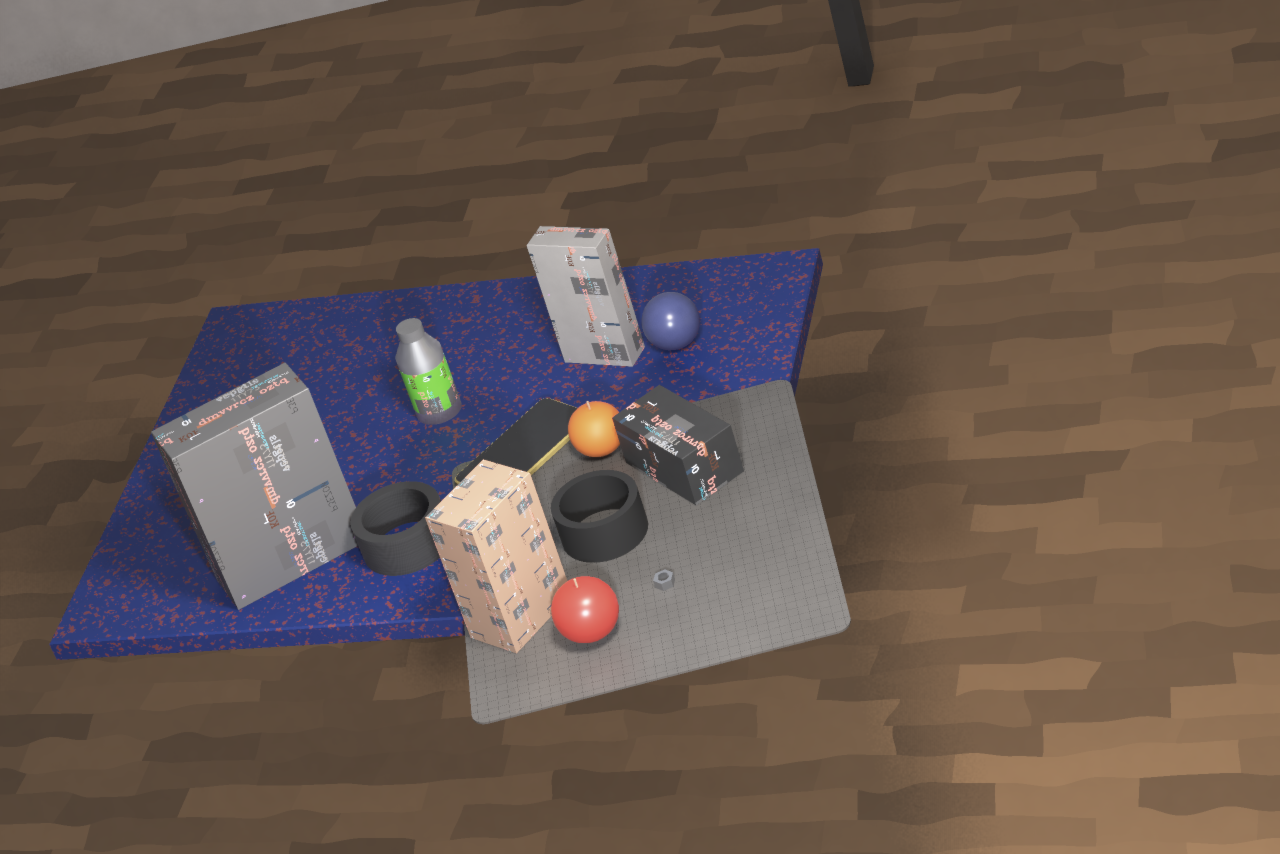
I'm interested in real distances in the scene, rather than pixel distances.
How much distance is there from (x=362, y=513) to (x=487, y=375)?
30.4cm

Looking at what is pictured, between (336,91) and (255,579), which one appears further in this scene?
(336,91)

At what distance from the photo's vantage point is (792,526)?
2944mm

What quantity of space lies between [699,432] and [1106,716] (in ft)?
2.571

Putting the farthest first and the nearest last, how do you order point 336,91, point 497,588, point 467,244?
point 336,91
point 467,244
point 497,588

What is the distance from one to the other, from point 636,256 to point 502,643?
1716 mm

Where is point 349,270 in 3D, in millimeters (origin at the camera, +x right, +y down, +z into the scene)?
(-484, -261, 4712)

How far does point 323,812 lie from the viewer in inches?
145.27

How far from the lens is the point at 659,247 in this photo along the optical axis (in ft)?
14.888

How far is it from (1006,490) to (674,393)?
92.8 cm

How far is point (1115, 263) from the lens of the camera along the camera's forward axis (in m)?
4.204

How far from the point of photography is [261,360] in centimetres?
344.0

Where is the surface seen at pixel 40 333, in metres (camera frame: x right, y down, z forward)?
(-1.016, -0.158, 4.796)

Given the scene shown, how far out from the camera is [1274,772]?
3.340m

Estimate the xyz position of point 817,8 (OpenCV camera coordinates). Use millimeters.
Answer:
(314, -741, 5012)

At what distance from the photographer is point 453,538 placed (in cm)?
282.3

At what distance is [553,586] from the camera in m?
2.917

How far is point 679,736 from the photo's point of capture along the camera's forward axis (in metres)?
3.637

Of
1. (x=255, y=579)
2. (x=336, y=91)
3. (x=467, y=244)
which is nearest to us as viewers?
(x=255, y=579)

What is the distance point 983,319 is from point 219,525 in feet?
5.030

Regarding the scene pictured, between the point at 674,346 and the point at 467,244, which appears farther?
the point at 467,244

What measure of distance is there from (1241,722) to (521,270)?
5.270ft
